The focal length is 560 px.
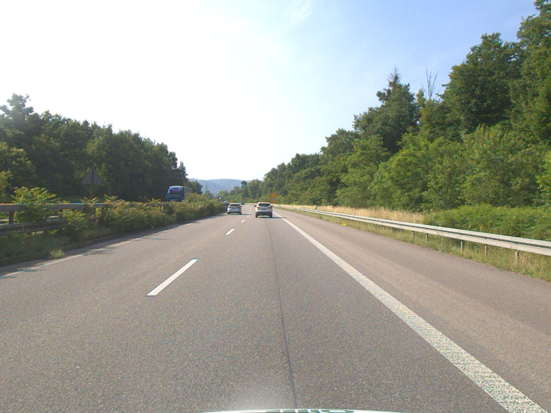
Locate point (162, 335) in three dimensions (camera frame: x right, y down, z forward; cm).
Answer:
(-134, 145, 659)

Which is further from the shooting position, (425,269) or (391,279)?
(425,269)

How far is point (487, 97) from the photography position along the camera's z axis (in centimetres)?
5793

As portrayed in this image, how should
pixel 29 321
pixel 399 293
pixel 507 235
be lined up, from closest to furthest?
pixel 29 321, pixel 399 293, pixel 507 235

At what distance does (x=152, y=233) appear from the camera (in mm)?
27858

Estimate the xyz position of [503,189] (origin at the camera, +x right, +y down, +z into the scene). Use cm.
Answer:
(1245, -89, 3022)

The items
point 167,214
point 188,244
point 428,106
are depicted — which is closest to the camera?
point 188,244

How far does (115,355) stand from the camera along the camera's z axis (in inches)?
222

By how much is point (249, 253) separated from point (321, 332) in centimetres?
1039

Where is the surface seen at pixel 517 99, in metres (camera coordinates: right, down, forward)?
(22.71, -9.55, 51.91)

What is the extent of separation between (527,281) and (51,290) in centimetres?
939

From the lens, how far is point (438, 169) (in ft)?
141

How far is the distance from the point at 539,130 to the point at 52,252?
3384 centimetres

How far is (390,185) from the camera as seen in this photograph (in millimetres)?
52592

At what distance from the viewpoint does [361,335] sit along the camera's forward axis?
259 inches

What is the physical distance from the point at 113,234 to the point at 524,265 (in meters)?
16.4

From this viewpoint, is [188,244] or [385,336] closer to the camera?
[385,336]

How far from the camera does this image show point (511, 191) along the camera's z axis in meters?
30.3

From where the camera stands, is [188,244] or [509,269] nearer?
[509,269]

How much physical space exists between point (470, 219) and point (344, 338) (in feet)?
50.5

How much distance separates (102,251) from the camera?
56.5 ft

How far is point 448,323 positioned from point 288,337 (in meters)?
2.35

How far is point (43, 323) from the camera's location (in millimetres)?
7029
